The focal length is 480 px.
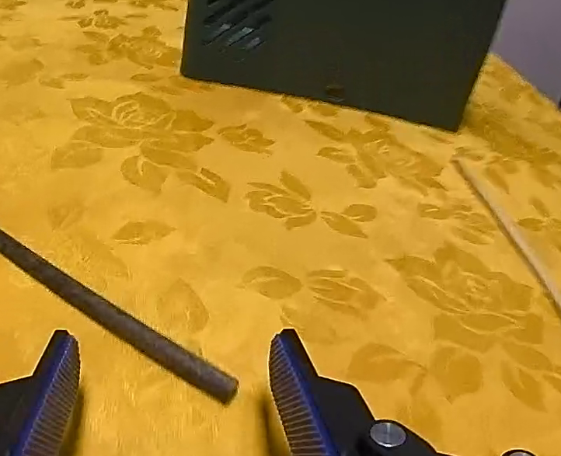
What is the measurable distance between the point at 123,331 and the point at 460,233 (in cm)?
17.7

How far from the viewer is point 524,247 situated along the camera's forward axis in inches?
9.77

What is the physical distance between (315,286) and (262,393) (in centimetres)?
5.4

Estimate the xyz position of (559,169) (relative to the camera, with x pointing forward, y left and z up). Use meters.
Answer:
(0.357, -0.241, 0.047)

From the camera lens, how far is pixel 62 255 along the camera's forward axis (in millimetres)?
164

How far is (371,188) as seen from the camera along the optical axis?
25.1 centimetres

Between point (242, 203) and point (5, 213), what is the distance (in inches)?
4.07

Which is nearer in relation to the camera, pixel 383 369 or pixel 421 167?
pixel 383 369

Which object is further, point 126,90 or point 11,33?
point 11,33

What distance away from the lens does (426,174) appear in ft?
0.921

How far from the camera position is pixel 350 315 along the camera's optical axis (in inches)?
7.10

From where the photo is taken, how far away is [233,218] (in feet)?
0.672

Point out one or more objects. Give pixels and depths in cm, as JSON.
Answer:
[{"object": "dark chopstick", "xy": [32, 255], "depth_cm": 15.8}, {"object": "yellow-clothed bench", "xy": [327, 270], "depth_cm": 19.6}]

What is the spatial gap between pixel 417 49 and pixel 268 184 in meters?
0.154

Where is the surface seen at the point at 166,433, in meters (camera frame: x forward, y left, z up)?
(0.126, 0.030, -0.059)

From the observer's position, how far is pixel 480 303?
8.06 inches

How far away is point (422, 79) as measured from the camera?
0.311 metres
